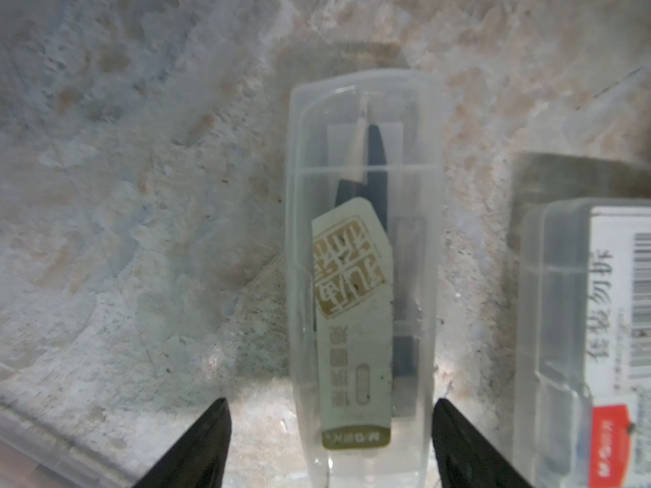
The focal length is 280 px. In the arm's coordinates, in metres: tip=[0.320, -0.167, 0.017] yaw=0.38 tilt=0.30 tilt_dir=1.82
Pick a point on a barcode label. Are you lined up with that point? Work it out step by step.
Barcode label: at (636, 234)
Where the gripper would land: (330, 390)
Error right in the picture ≈ 0.086 m
Error up in the picture ≈ 0.057 m
Picture right, in the arm's axes = (cos(yaw), sin(yaw)) = (cos(0.38), sin(0.38)) = (0.929, 0.371)
Picture up, in the arm's axes = (-sin(yaw), cos(yaw)) = (-0.371, 0.929)
Move = error right × picture right + error up × picture up = 0.086 × (0.929, 0.371) + 0.057 × (-0.371, 0.929) = (0.059, 0.085) m
Goal = tip + move = (0.320, -0.167) + (0.059, 0.085) = (0.379, -0.082) m
Length of the move = √(0.059² + 0.085²) = 0.103 m
Lined up (within 0.02 m)? 0.103 ≥ 0.02, so no
